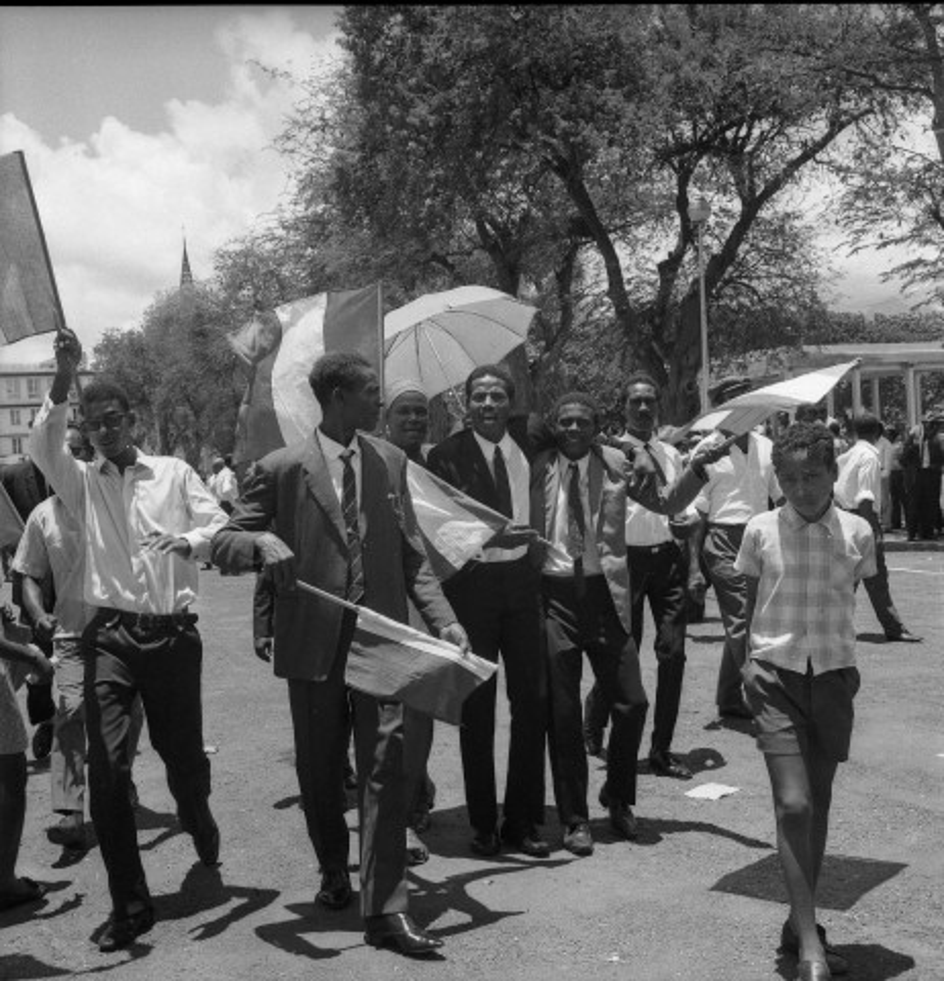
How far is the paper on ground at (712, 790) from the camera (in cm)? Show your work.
Opposite edges: (688, 790), (735, 793)
Real span ≈ 22.6 cm
Span in the image = sqrt((735 - 688)^2 + (793 - 790)^2) = 47 px
Focal length ≈ 1390 px
Depth = focal length * real span / span in the image = 1390 * 22.6 / 47 = 668.4 cm
